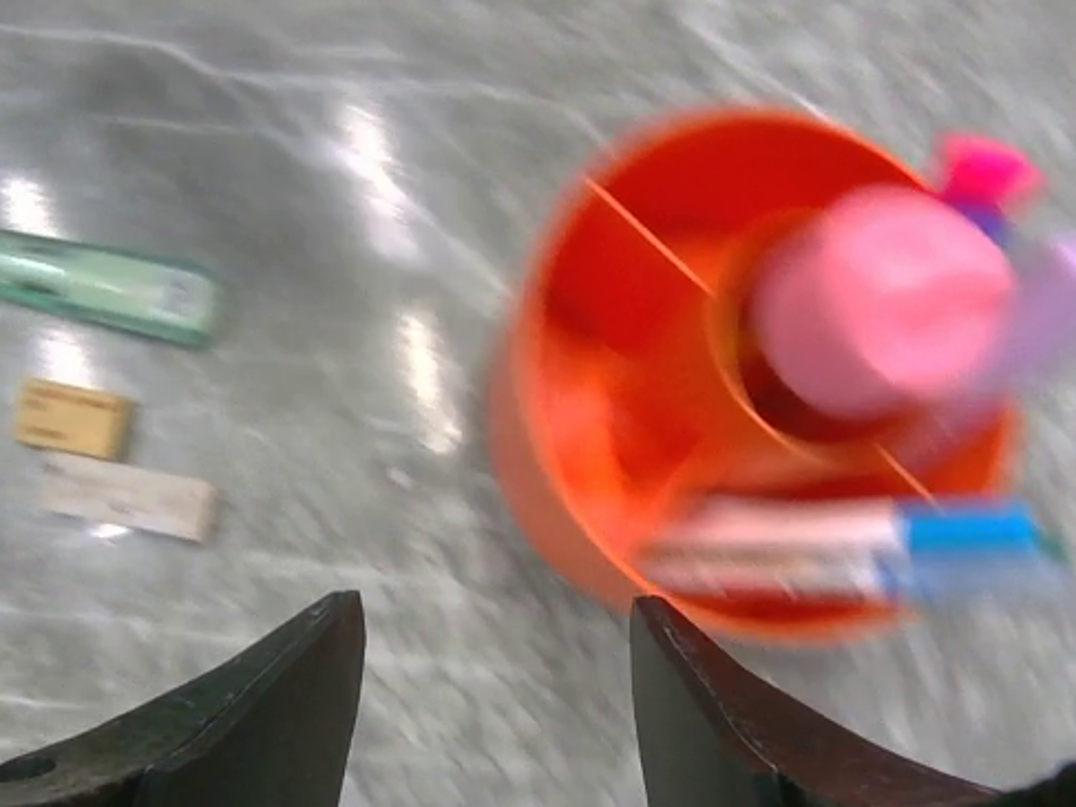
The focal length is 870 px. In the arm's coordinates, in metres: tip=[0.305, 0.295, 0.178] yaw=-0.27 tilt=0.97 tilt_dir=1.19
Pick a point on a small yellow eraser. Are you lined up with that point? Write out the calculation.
Small yellow eraser: at (76, 421)
Where the gripper would land if lowered vertically: (438, 597)
Error right in the image ≈ -0.122 m
Error up in the image ≈ 0.058 m
Image right, in the arm's axes = (cos(yaw), sin(yaw)) = (cos(-0.27), sin(-0.27)) = (0.964, -0.267)
Image up, in the arm's axes = (-sin(yaw), cos(yaw)) = (0.267, 0.964)
Move = error right · image right + error up · image up = -0.122 · (0.964, -0.267) + 0.058 · (0.267, 0.964) = (-0.102, 0.088) m
Goal = tip + move = (0.305, 0.295) + (-0.102, 0.088) = (0.203, 0.383) m
Length of the move = √((-0.102)² + 0.088²) = 0.135 m
Lined up (within 0.02 m)? 0.135 ≥ 0.02, so no
